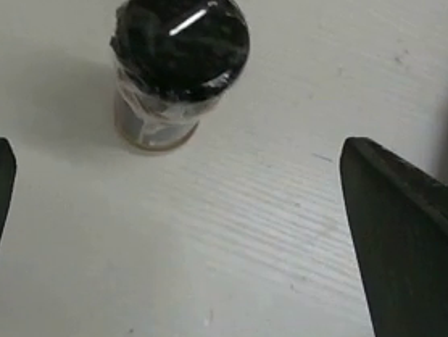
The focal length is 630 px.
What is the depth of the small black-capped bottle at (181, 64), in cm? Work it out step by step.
Physical size ≈ 3.8 cm
Endpoints: (116, 64), (244, 64)
Size in pixels = 244 − 116 = 128 px
Distance = focal length × physical size ÷ size in pixels = 630 × 3.8 ÷ 128 = 18.7 cm
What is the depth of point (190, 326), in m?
0.266
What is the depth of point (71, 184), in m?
0.273
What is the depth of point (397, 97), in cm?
30.7
